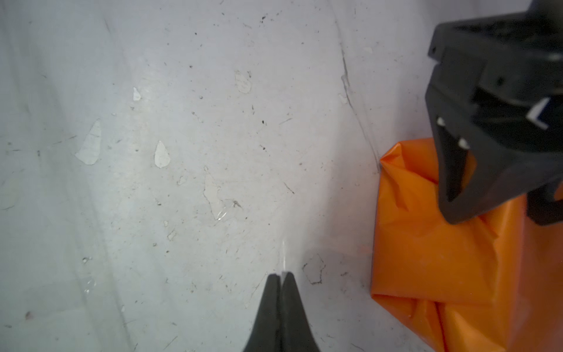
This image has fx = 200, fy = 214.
distance from camera to point 202,319? No need to be exact. Tell me briefly. Roughly 6 inches from the viewpoint.
depth of point 191,283
No need to be exact. Answer in a sentence. It's about 6 inches away.
distance point 132,336 and point 454,228
No need to be exact. Answer in a sentence. That's roughly 9 inches.
